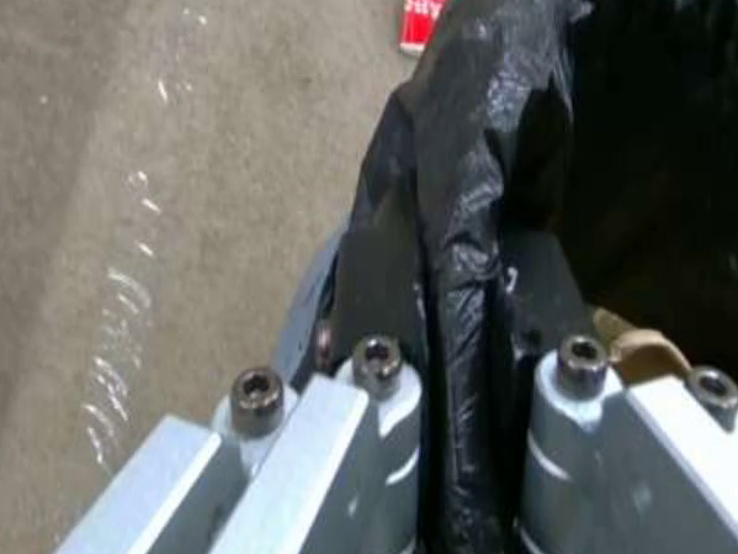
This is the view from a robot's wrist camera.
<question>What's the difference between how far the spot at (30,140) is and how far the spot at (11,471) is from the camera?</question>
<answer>~8.7 cm</answer>
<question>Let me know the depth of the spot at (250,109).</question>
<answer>~65.1 cm</answer>
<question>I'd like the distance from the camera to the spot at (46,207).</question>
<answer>~54.5 cm</answer>
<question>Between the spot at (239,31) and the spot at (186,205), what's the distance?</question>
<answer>~18.5 cm</answer>
